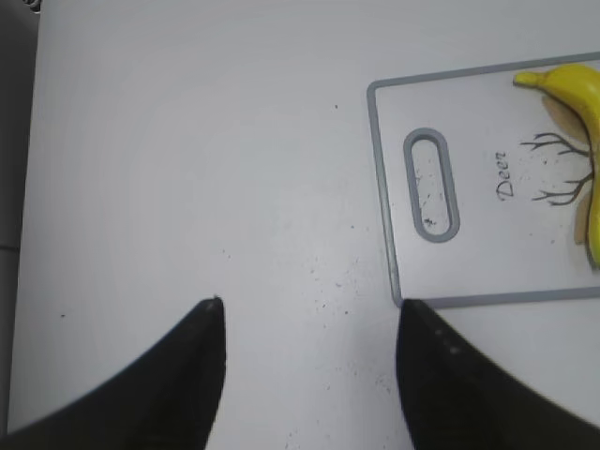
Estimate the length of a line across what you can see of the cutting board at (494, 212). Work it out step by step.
Physical span ≈ 22.0 cm
Endpoints: (482, 67), (502, 302)
Span in the image = √((502 − 482)² + (302 − 67)²) = 236 px
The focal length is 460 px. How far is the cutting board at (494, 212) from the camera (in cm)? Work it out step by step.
Distance = focal length × physical span ÷ span in the image = 460 × 22.0 ÷ 236 = 42.9 cm
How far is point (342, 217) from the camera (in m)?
0.441
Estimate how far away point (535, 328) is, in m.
0.397
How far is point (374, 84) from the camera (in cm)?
45.6
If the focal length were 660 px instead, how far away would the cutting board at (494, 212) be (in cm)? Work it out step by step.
Distance = focal length × physical span ÷ span in the image = 660 × 22.0 ÷ 236 = 61.5 cm
